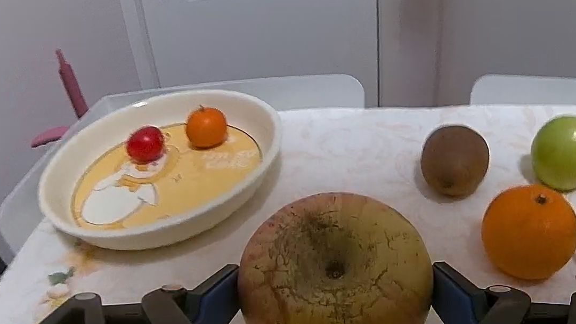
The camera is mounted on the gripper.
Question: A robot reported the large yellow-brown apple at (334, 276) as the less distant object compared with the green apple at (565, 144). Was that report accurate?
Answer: Yes

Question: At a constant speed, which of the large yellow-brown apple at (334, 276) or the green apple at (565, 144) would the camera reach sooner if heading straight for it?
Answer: The large yellow-brown apple

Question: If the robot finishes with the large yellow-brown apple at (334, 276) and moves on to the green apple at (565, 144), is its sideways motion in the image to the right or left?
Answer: Right

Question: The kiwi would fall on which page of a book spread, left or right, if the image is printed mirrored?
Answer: Left

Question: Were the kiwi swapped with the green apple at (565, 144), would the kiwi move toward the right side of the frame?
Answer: Yes

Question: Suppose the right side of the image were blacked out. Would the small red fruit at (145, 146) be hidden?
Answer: No

